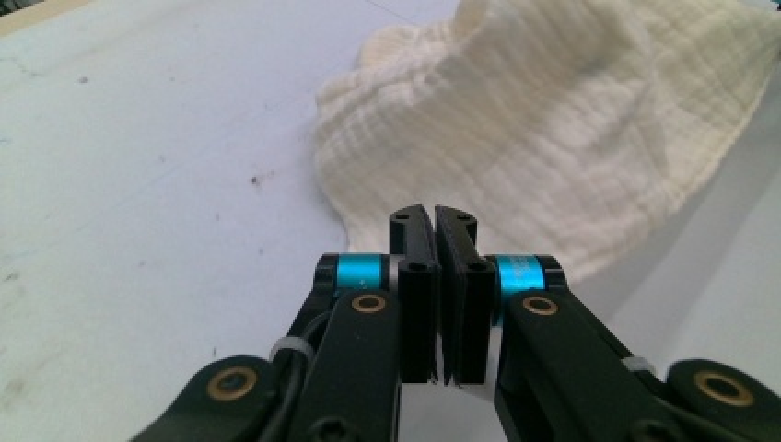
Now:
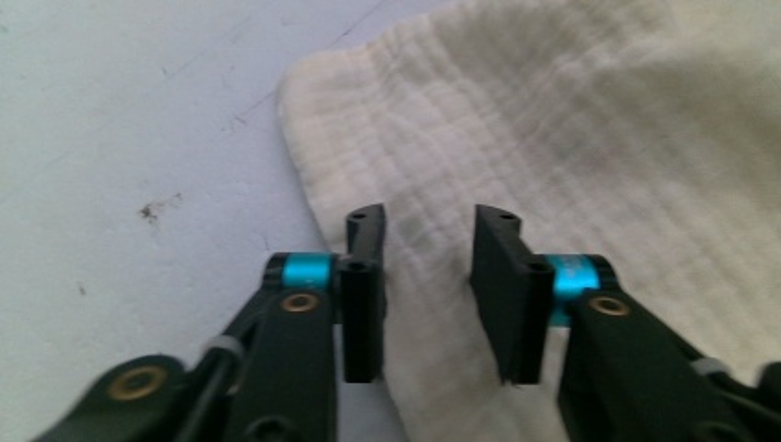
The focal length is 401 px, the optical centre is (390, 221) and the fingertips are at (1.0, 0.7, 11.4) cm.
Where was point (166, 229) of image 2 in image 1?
[266, 190]
